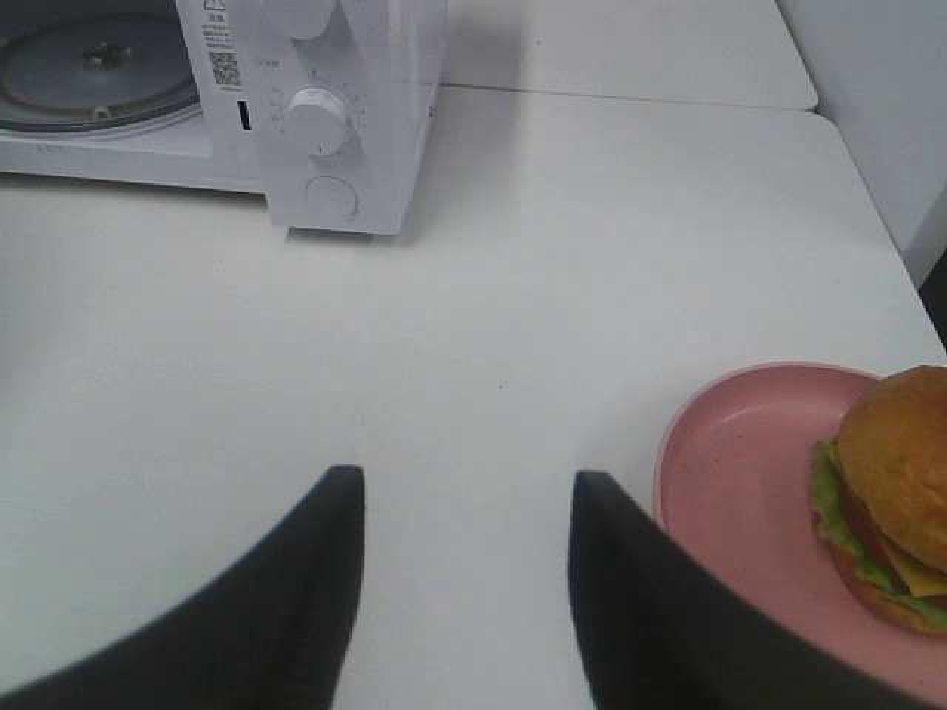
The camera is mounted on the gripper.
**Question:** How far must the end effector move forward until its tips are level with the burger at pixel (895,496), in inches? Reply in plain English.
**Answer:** Along where the gripper points, the separation between its tips and the burger at pixel (895,496) is 6.2 in.

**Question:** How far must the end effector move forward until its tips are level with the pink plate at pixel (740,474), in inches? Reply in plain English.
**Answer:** Along where the gripper points, the separation between its tips and the pink plate at pixel (740,474) is 9.4 in.

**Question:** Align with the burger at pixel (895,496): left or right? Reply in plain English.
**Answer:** Relative to the end effector, the burger at pixel (895,496) falls on the right.

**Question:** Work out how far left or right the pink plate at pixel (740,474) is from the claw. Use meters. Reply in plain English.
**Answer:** The sideways correction needed to align the end effector with the pink plate at pixel (740,474) is 0.139 m to the right.

